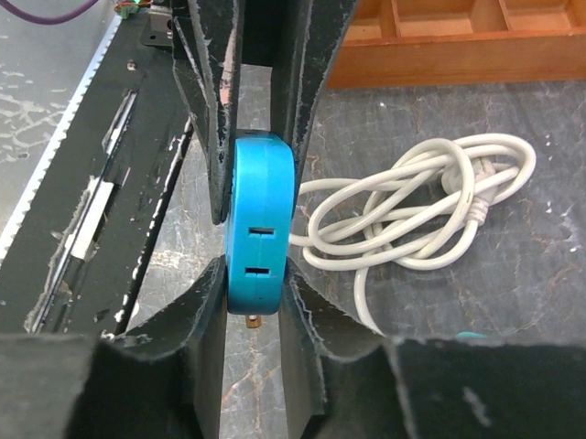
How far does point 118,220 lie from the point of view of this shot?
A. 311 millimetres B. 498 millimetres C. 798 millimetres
A

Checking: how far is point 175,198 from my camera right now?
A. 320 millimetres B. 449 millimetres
A

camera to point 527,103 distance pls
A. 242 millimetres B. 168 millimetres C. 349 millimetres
C

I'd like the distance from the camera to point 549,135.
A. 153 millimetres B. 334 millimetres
B

